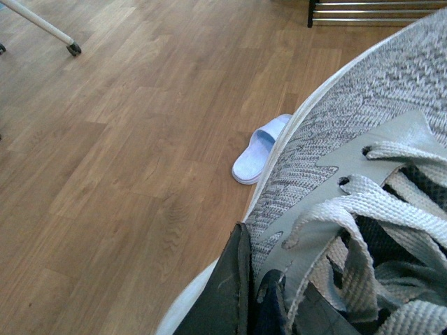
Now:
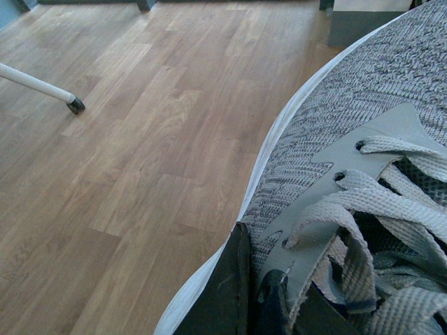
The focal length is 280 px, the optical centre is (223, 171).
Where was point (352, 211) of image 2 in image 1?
[355, 215]
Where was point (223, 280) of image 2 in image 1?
on the gripper
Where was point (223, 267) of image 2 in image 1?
on the gripper
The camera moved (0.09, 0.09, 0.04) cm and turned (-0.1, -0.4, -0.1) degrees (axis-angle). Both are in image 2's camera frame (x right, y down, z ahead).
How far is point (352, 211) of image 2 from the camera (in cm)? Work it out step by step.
In image 1: (355, 215)
Lens distortion: small
Corrected for the turn = (355, 215) rotated by (0.1, 0.4, 0.1) degrees = (357, 215)
Parallax in x = 357 - 352 = 5 px, too small to triangulate
Depth: about 6.8 cm
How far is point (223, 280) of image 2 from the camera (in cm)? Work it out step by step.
In image 1: it moves with the camera, so can't triangulate
Depth: about 6.5 cm
